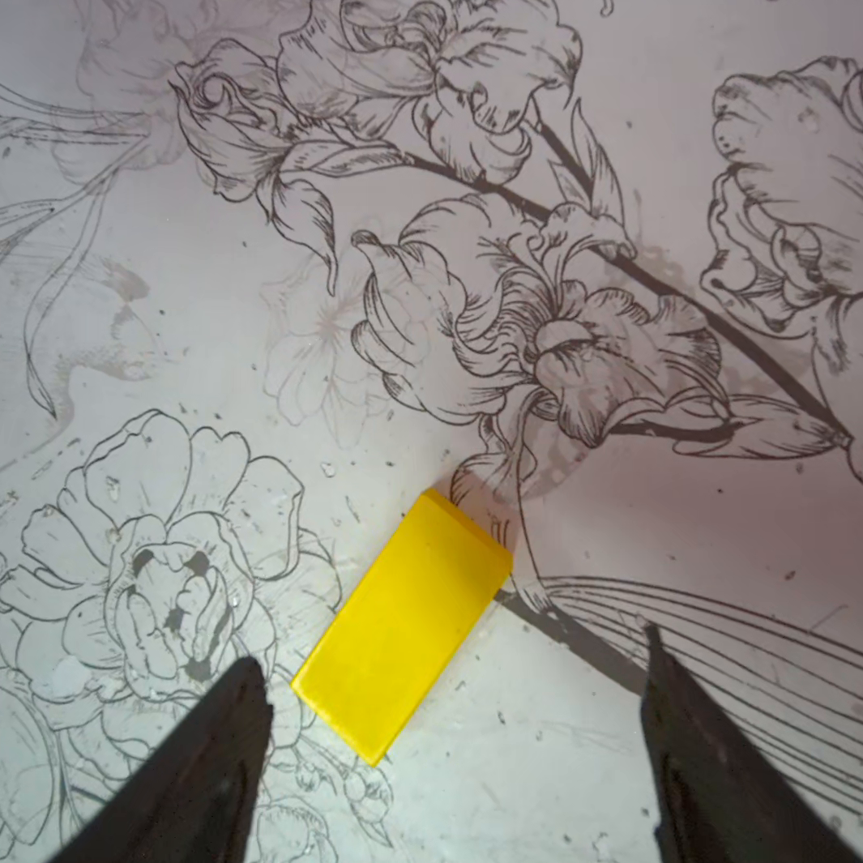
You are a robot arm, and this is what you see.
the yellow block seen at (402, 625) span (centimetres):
6
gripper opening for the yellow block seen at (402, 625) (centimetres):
3
